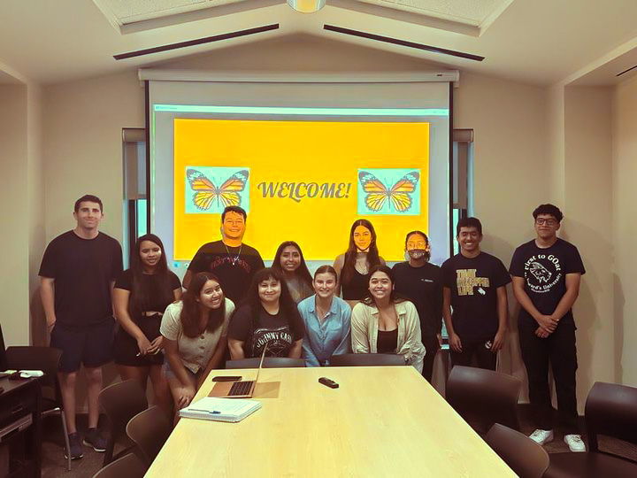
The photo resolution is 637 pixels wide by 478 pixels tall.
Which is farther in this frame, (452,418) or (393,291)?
(393,291)

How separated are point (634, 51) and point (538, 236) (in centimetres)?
153

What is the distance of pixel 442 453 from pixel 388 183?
10.1ft

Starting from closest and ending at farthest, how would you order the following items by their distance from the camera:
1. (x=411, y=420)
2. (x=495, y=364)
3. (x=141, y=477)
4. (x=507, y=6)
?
(x=141, y=477) → (x=411, y=420) → (x=507, y=6) → (x=495, y=364)

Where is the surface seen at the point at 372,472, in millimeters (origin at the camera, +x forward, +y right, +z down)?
(1659, 179, 766)

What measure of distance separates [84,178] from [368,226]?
258 cm

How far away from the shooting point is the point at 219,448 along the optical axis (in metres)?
1.87

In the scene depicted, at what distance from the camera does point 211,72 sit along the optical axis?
454cm

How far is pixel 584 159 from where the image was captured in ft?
14.6

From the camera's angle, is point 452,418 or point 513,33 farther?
point 513,33

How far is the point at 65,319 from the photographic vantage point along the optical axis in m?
3.90

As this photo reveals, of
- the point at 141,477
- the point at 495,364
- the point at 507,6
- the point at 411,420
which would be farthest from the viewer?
the point at 495,364

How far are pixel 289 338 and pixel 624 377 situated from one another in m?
3.00

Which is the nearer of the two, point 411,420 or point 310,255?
point 411,420

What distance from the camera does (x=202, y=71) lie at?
14.9 feet

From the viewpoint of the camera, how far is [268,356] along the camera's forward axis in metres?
3.44

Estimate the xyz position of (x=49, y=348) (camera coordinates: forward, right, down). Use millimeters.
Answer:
(3613, -1927, 781)

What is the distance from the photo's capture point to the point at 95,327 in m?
3.96

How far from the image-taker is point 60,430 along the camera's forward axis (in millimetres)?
4102

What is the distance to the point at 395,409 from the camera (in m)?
2.29

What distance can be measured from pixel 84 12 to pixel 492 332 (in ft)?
12.6

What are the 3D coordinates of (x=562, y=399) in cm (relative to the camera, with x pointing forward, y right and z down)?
(405, 195, 129)

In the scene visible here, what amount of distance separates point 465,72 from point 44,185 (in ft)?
13.1
